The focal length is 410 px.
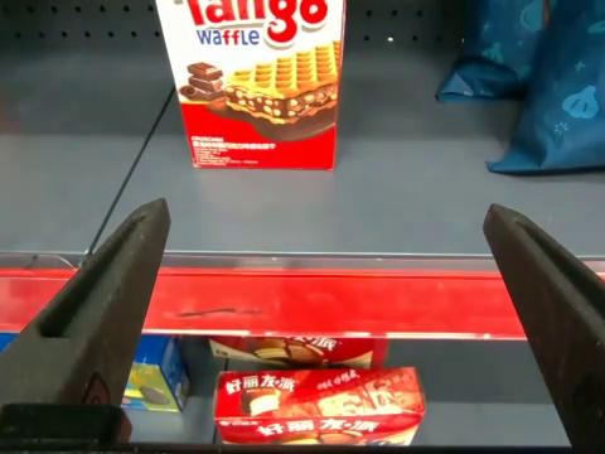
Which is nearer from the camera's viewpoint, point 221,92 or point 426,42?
point 221,92

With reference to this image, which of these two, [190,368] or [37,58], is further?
[190,368]

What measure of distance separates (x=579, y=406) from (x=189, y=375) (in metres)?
0.595

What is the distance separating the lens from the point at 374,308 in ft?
0.755

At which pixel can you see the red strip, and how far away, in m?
(303,303), 0.231 m

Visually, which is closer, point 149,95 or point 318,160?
point 318,160

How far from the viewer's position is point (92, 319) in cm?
7.9

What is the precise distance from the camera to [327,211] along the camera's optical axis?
25.6 cm

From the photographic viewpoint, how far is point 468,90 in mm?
365

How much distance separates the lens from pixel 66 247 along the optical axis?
234 millimetres

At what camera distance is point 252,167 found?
11.30 inches

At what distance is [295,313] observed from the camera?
233 mm

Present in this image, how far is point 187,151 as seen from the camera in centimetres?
30.5

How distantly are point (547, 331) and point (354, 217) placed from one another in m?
0.165

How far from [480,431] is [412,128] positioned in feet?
1.484

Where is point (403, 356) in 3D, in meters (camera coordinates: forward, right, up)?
(0.627, 0.154, -0.196)

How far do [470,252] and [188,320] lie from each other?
164 mm

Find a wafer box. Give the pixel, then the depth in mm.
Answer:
(265, 82), 243 mm

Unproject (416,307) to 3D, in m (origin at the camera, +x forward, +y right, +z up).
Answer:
(0.229, 0.063, -0.044)
